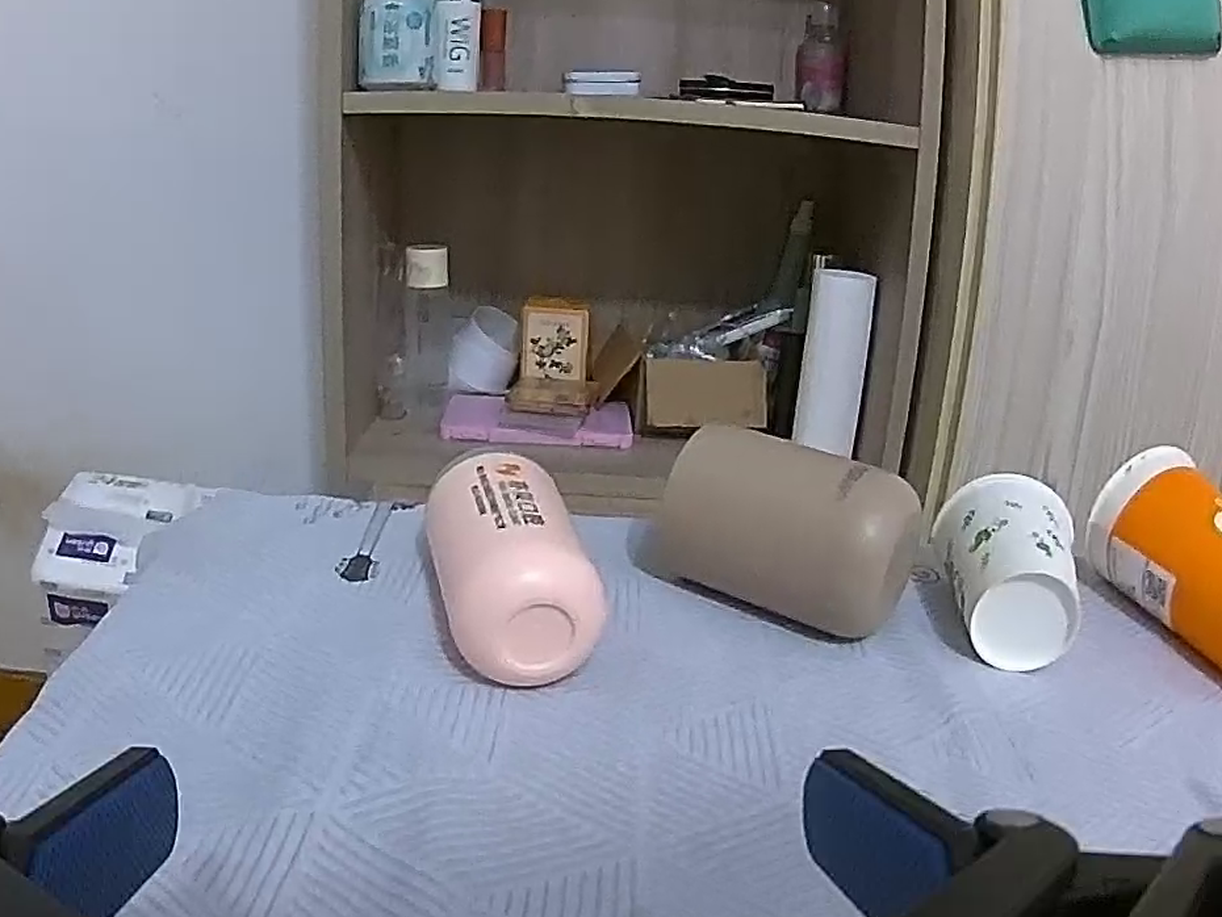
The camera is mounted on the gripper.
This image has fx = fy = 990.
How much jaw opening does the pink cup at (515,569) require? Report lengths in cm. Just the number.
6

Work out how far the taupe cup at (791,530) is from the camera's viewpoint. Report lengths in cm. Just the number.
40

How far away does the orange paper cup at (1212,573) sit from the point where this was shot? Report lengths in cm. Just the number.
38

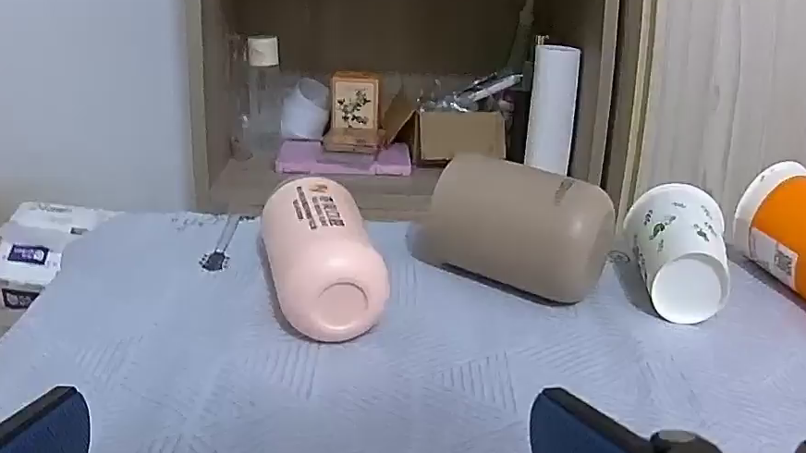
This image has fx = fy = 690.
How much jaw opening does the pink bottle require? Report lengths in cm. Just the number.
6

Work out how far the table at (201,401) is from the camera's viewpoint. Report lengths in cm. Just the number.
32

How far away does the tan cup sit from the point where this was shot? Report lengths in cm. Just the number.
39

